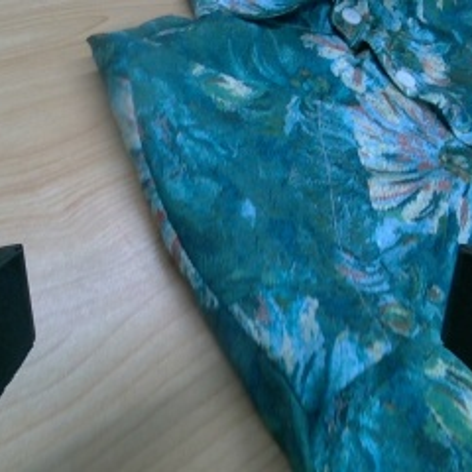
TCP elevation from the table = 5.3cm
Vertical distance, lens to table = 15.2cm
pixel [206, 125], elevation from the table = 1.7cm
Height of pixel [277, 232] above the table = 1.8cm
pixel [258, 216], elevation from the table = 1.8cm
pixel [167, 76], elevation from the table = 2.3cm
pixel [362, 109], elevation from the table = 0.0cm
